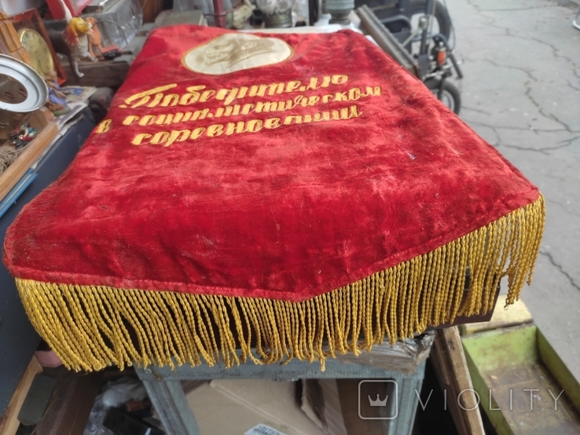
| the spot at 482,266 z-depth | 57.9 centimeters. |
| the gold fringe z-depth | 59.6 centimeters. |
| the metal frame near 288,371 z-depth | 69.7 centimeters. |
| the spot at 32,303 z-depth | 56.3 centimeters. |
